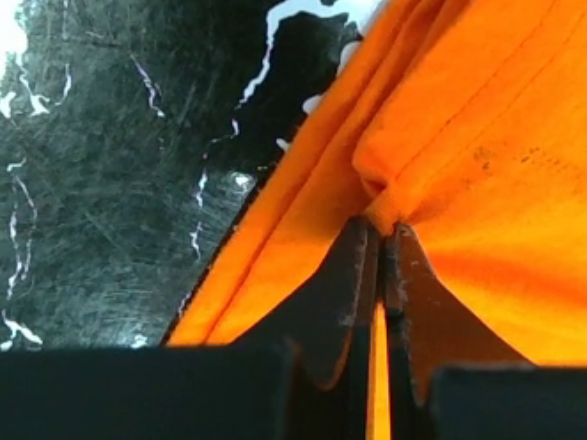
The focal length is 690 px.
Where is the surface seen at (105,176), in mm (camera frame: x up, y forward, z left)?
(9, 139, 36)

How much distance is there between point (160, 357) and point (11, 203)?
0.376ft

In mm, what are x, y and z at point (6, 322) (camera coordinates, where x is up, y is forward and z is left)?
(-21, 160, 60)

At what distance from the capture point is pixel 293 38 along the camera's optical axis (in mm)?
124

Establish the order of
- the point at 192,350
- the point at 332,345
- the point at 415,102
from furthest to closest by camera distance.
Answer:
the point at 415,102
the point at 332,345
the point at 192,350

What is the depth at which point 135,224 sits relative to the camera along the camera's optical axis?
0.15 meters

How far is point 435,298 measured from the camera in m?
0.10

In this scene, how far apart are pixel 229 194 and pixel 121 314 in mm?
40

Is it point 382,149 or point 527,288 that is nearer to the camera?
point 382,149

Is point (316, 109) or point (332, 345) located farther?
point (316, 109)

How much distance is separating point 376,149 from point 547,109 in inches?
1.40

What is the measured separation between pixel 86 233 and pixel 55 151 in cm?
2.0

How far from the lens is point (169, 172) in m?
0.14

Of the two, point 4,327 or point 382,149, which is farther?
point 4,327

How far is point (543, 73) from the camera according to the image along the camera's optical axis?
128 mm

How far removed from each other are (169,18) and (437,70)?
0.05 metres

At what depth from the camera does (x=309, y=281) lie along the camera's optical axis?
10.7cm

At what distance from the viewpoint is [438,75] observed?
12.7cm

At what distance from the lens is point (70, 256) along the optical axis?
0.15m

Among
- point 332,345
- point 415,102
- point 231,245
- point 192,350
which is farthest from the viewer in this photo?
point 231,245

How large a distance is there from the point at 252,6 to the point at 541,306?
0.10 m

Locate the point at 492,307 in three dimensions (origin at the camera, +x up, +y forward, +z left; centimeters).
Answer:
(-2.1, 16.7, -4.9)

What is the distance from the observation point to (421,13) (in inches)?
4.73
